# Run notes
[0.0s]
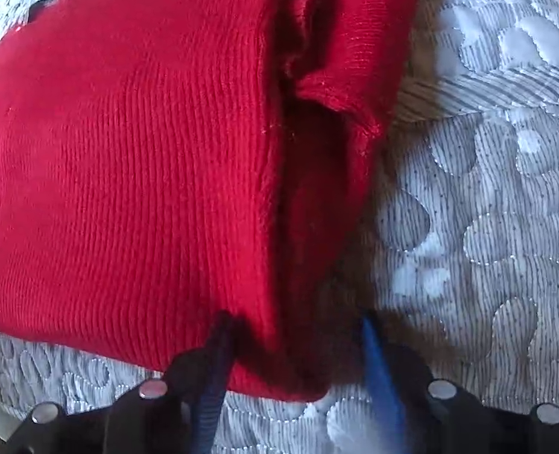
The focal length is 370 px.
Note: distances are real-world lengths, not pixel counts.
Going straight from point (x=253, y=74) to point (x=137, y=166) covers 6 centimetres.
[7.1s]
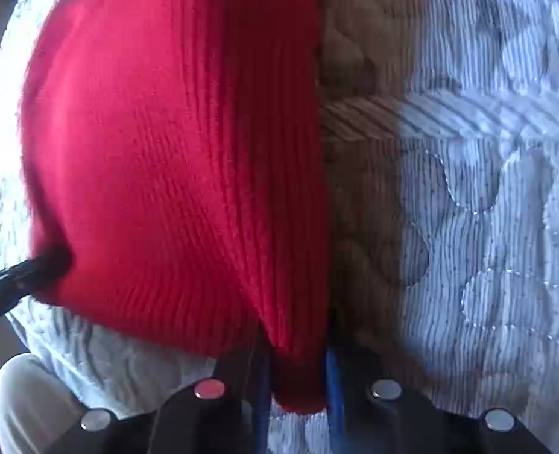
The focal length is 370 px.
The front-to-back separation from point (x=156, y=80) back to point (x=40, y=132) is 8 centimetres.
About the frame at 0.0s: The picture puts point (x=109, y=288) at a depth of 14 centimetres.
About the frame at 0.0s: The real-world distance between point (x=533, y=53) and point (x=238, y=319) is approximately 15 centimetres.
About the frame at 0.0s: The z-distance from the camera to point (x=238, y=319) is 12 centimetres.
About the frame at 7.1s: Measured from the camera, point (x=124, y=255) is 16 centimetres away.
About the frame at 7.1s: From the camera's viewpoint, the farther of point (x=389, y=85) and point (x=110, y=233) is point (x=110, y=233).
